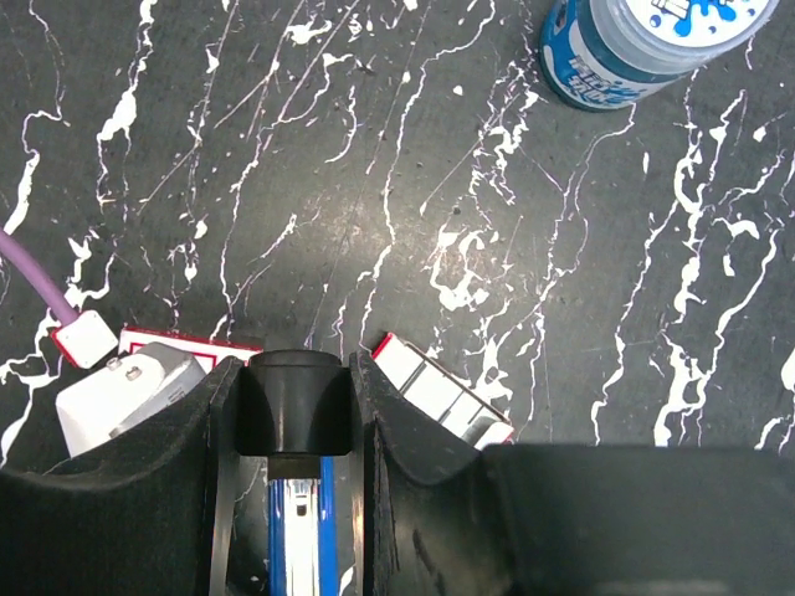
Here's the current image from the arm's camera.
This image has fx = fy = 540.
the blue-and-white round container @ 624,46 offset left or right: 128 mm right
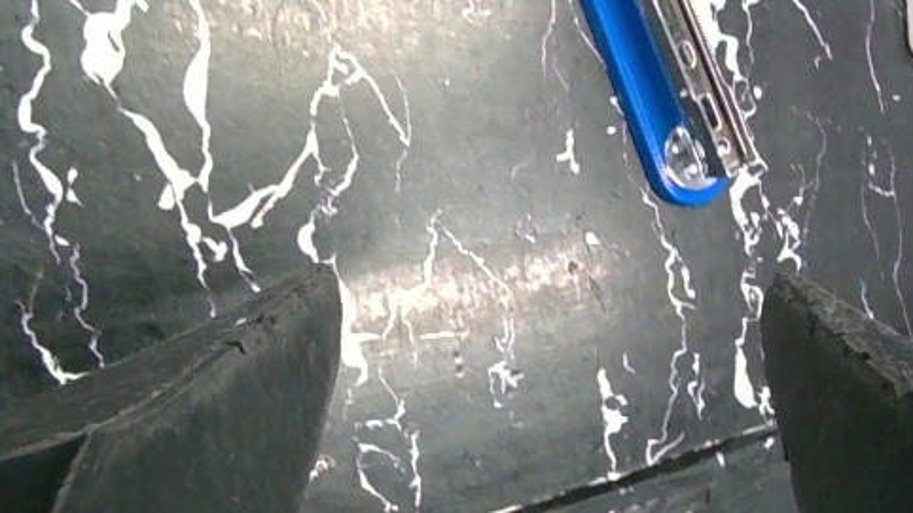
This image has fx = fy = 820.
the blue stapler @ 684,120 offset left or right: 49 mm right
